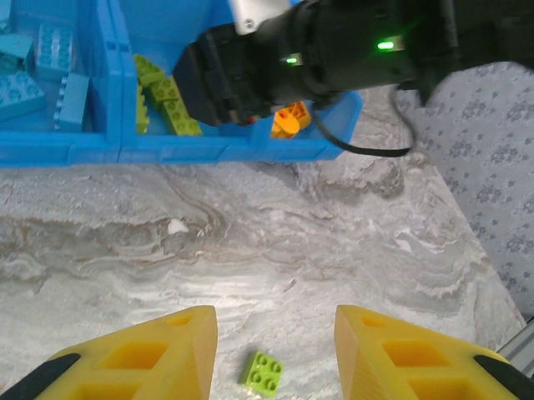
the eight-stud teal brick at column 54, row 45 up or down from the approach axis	up
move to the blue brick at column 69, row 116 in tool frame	left by 200 mm, up by 10 mm and forward by 249 mm
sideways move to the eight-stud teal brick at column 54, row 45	left by 243 mm
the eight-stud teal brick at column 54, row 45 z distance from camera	356 mm
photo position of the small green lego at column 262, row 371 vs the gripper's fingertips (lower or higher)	lower
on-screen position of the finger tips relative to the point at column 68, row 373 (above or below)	above
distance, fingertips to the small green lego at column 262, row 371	250 mm
